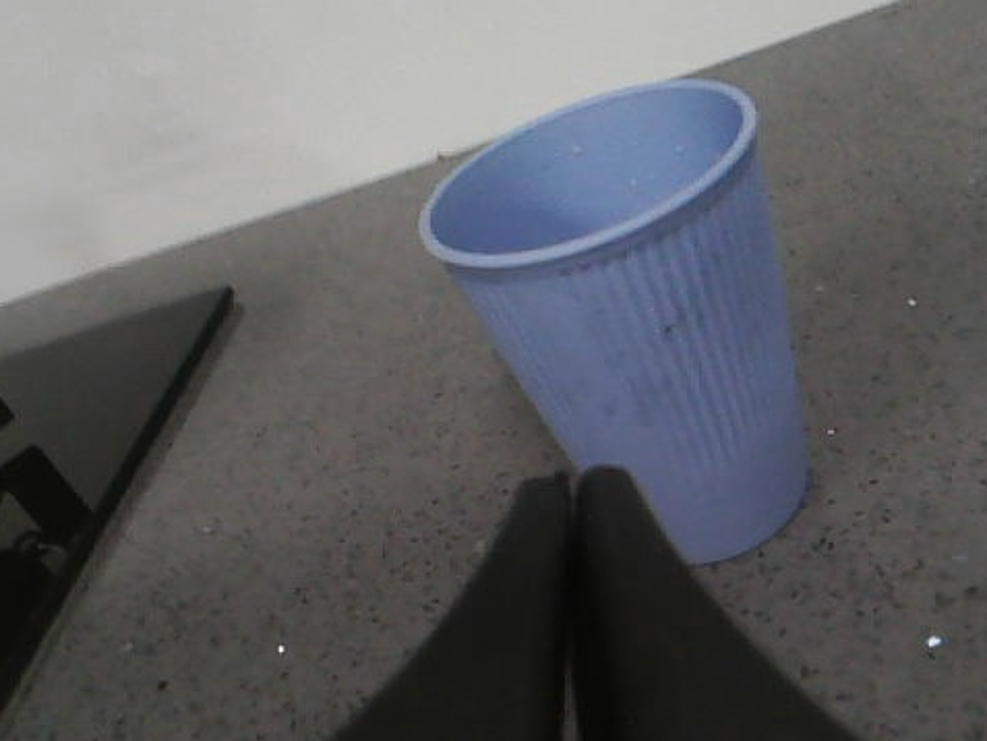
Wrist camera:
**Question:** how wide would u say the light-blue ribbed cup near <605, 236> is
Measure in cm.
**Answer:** ~6.7 cm

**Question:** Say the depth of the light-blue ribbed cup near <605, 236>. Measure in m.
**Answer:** ~0.199 m

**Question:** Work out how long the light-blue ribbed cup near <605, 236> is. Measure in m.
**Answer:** ~0.119 m

